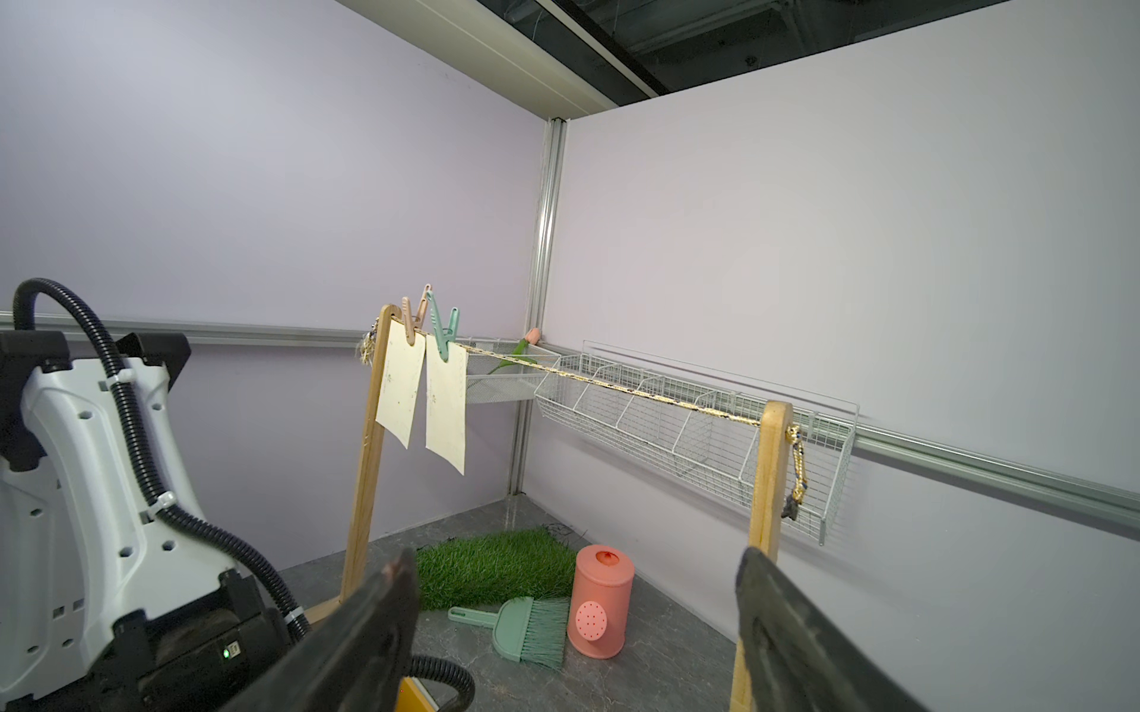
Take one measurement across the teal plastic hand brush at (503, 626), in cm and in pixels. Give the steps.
Real size ≈ 18.6 cm
Opposite edges: (451, 620), (566, 634)
Size in pixels = √((566 - 451)² + (634 - 620)²) = 116 px
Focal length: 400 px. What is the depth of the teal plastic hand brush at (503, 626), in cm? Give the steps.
Depth = focal length · real size / size in pixels = 400 · 18.6 / 116 = 64.1 cm
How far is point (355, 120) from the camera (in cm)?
73.7
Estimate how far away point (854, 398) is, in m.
0.585
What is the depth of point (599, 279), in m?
0.950
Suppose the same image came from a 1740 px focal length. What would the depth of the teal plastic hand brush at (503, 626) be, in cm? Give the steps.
Depth = focal length · real size / size in pixels = 1740 · 18.6 / 116 = 279.0 cm
